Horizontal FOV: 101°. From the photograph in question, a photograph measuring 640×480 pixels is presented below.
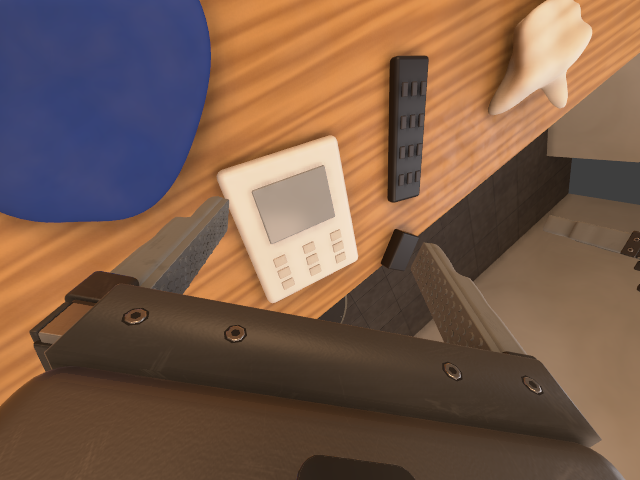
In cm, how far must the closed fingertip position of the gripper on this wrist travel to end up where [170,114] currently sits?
19.8

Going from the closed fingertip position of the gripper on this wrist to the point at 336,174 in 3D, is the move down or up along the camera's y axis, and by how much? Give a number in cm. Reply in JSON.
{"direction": "up", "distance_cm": 8.6}

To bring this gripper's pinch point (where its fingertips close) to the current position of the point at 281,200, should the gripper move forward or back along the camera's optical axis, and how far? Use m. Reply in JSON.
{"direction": "forward", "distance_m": 0.177}

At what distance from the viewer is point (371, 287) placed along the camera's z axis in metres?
1.60

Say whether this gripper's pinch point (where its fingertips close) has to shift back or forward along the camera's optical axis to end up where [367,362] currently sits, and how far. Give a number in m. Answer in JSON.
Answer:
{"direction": "back", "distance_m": 0.094}

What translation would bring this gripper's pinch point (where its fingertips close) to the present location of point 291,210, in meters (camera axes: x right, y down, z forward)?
(-0.040, -0.036, 0.188)

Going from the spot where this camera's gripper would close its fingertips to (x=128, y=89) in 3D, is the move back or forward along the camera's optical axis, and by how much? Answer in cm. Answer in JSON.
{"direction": "forward", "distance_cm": 6.5}

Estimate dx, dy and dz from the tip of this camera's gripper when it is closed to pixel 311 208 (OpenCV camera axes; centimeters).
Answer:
(-1.5, -4.0, 20.0)

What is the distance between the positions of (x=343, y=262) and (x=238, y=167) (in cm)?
21.0

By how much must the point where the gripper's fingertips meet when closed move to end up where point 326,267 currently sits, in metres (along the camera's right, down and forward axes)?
(0.007, 0.044, 0.252)

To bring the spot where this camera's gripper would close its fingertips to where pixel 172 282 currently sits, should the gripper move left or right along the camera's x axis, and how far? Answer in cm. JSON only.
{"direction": "left", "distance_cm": 5.4}

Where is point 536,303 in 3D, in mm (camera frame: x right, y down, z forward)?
(1477, 433, 1805)

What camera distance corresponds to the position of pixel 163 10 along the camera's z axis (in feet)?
0.70

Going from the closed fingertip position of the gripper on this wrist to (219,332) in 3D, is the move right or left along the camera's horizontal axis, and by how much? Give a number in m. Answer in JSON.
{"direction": "left", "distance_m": 0.025}

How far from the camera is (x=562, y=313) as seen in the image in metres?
1.70

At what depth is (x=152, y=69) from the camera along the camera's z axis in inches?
8.69

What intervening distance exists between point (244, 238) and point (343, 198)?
0.15 m

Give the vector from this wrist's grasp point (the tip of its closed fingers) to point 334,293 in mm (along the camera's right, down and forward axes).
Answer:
(22, 94, 303)

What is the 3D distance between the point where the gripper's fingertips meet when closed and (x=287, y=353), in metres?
0.10

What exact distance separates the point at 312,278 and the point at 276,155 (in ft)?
0.60
